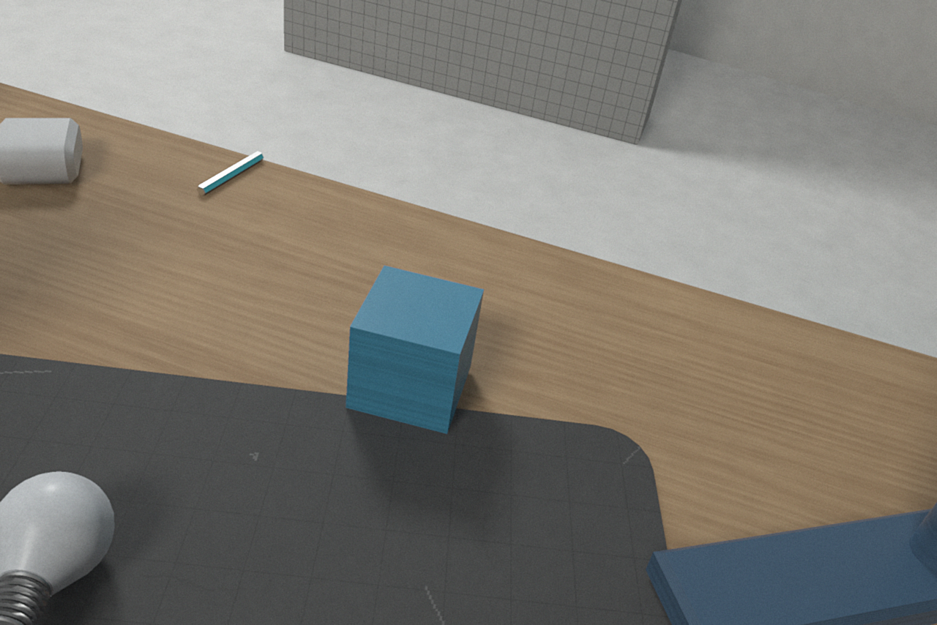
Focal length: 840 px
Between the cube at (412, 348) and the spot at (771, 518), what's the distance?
My estimate is 12.0 cm.
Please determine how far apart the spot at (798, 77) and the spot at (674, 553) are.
The distance is about 236.2 cm.
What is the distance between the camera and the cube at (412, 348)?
I'd estimate 24.7 cm.
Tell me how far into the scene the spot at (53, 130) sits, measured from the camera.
Close to 34.8 cm.
